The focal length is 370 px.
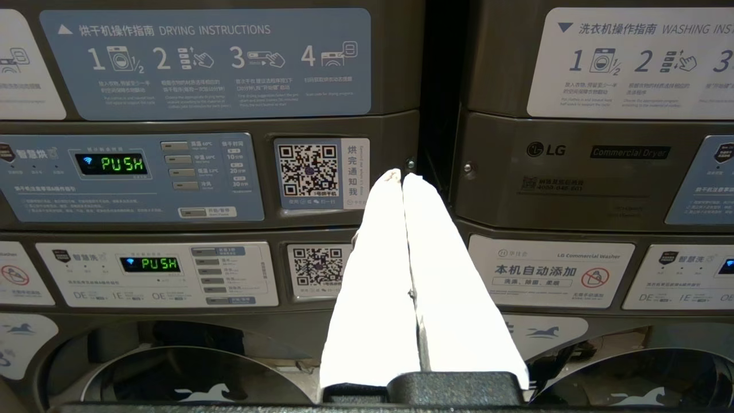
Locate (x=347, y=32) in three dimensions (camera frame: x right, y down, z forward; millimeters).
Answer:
(-17, -163, 340)

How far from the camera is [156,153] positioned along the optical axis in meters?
0.39

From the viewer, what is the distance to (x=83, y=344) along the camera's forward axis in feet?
1.89

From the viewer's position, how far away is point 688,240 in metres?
0.43

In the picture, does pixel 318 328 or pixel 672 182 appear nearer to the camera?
pixel 672 182

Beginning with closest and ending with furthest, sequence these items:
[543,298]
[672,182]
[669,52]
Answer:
[669,52], [672,182], [543,298]

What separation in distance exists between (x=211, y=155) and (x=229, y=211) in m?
0.07

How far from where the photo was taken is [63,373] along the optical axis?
2.041 ft

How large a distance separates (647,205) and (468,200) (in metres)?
0.19

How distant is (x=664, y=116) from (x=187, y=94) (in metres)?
0.46

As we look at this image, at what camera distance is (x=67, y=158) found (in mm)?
393

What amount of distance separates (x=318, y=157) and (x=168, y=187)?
168mm

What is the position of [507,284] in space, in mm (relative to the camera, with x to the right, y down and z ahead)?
(182, 93, 482)

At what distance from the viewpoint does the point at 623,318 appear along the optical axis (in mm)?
498

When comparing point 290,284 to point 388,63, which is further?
point 290,284

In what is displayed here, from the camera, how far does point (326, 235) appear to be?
45.4 cm

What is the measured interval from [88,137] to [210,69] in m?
0.15

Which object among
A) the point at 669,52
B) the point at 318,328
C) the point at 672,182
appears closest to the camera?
the point at 669,52

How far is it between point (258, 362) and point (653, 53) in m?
0.62

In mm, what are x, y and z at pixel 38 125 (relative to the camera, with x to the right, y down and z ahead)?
(-329, -87, 375)

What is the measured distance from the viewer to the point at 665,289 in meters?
0.47

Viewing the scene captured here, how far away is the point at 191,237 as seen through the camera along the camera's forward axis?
0.45 metres

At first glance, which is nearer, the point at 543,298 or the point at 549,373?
the point at 543,298
